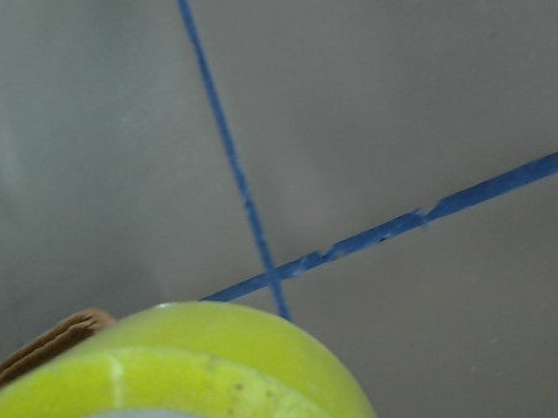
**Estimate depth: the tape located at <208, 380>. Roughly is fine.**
11 centimeters.

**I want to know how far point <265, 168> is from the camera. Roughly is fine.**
40 centimeters.

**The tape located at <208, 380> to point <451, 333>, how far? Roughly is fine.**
24 centimeters.

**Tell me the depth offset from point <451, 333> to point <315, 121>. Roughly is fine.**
6 centimeters.

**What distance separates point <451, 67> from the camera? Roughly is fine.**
31 centimeters.

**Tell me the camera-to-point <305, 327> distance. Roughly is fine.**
38 centimeters.

